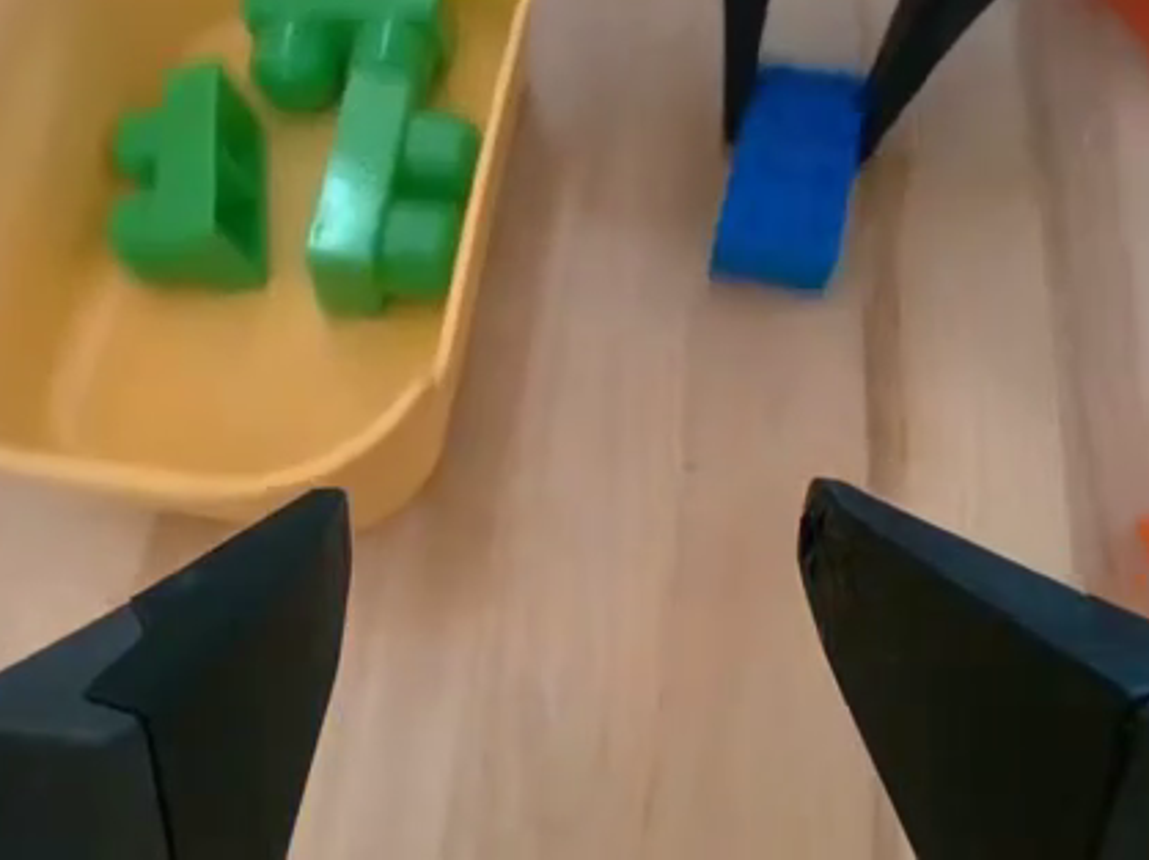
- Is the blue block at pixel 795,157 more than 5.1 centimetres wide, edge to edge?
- no
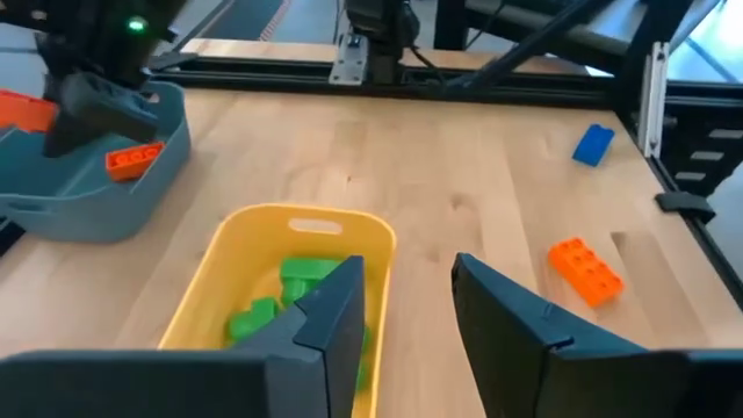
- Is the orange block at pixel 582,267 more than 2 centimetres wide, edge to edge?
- yes
